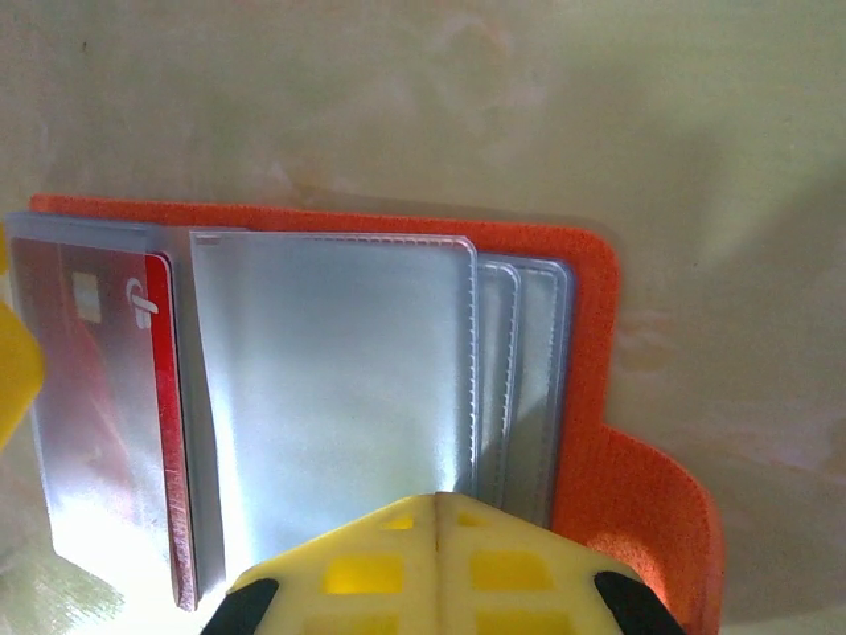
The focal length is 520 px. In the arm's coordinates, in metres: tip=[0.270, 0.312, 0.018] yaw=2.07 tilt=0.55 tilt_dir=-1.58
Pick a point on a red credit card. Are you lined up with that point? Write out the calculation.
Red credit card: at (95, 304)
Where the gripper would land: (451, 503)
Error right in the picture ~ -0.080 m
Error up in the picture ~ 0.038 m
Picture right, in the arm's axes = (cos(yaw), sin(yaw)) = (cos(2.07), sin(2.07)) = (-0.479, 0.878)
Picture up, in the arm's axes = (-sin(yaw), cos(yaw)) = (-0.878, -0.479)
Move = error right * picture right + error up * picture up = -0.080 * (-0.479, 0.878) + 0.038 * (-0.878, -0.479) = (0.005, -0.088) m
Goal = tip + move = (0.270, 0.312) + (0.005, -0.088) = (0.275, 0.224) m
Length of the move = sqrt(0.005**2 + (-0.088)**2) = 0.088 m
Lined up (within 0.02 m)? 0.088 >= 0.02, so no
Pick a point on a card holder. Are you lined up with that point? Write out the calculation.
Card holder: at (339, 336)
Where the gripper would land: (451, 503)
Error right in the picture ~ -0.018 m
Error up in the picture ~ 0.034 m
Picture right, in the arm's axes = (cos(yaw), sin(yaw)) = (cos(2.07), sin(2.07)) = (-0.479, 0.878)
Picture up, in the arm's axes = (-sin(yaw), cos(yaw)) = (-0.878, -0.479)
Move = error right * picture right + error up * picture up = -0.018 * (-0.479, 0.878) + 0.034 * (-0.878, -0.479) = (-0.021, -0.032) m
Goal = tip + move = (0.270, 0.312) + (-0.021, -0.032) = (0.249, 0.280) m
Length of the move = sqrt((-0.021)**2 + (-0.032)**2) = 0.038 m
Lined up (within 0.02 m)? 0.038 >= 0.02, so no
